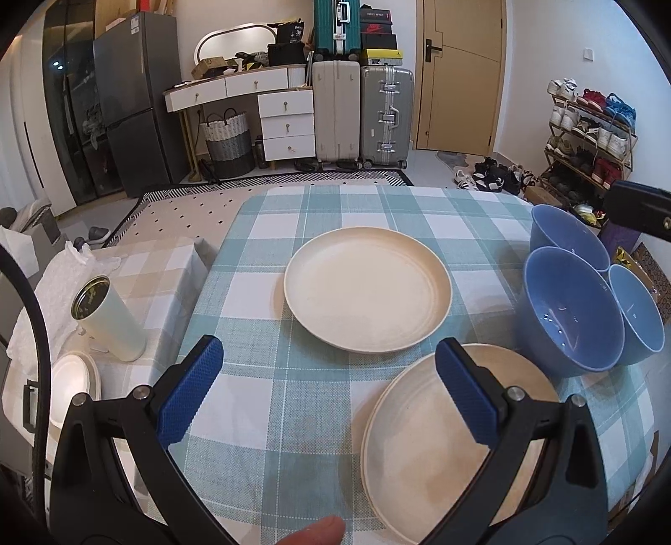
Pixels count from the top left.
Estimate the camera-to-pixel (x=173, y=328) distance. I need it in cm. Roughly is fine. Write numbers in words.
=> Forty-two centimetres
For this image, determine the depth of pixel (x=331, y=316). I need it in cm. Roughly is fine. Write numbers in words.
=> Twenty-nine centimetres
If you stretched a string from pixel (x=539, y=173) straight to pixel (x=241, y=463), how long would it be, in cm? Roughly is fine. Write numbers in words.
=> Two hundred sixty-eight centimetres
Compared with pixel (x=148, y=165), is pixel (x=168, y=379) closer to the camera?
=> Yep
